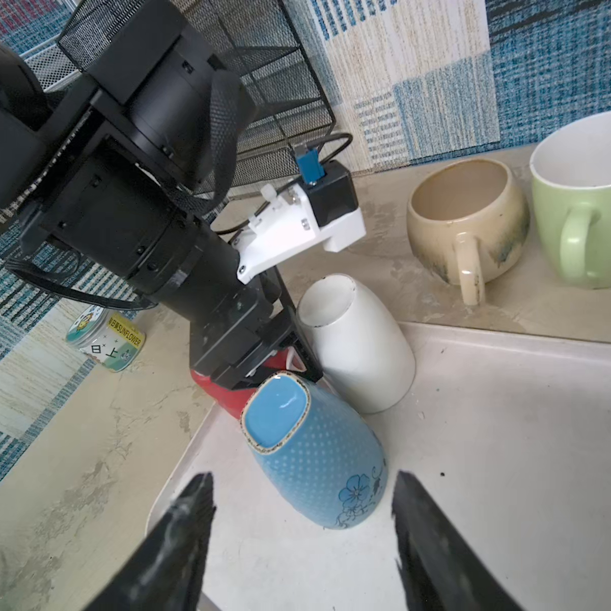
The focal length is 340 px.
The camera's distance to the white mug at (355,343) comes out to 10.5 in.
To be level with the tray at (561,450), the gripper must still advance 3.9 in.
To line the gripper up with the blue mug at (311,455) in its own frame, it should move 0.2 in right and 3.6 in down.
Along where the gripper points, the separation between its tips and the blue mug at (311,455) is 3.7 in.
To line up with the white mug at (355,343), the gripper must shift right.
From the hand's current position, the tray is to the right.
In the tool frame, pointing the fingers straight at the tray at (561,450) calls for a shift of 6.6 in right and 3.7 in down.
